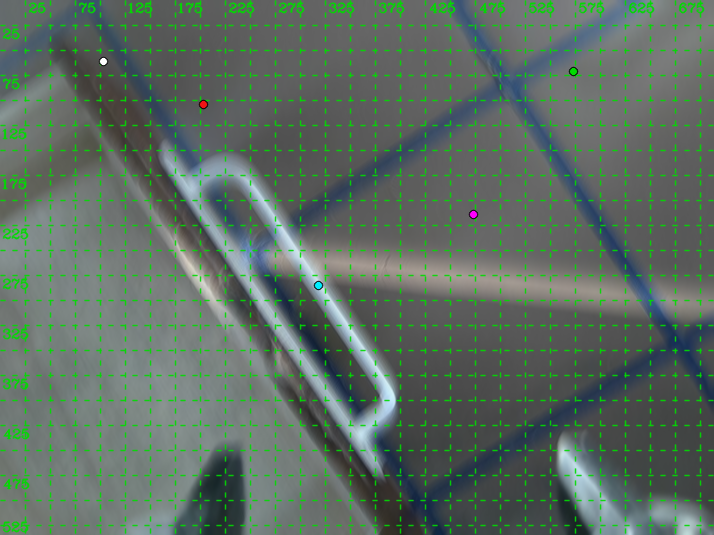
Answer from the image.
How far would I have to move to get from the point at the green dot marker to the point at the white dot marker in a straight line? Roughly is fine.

approximately 37 centimeters

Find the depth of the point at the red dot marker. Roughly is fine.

approximately 41 centimeters

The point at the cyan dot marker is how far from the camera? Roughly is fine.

approximately 27 centimeters

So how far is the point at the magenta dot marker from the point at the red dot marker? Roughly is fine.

approximately 23 centimeters

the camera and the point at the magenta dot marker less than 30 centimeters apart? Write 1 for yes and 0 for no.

0

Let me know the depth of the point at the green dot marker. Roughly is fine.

approximately 39 centimeters

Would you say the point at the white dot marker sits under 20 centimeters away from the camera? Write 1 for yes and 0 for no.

0

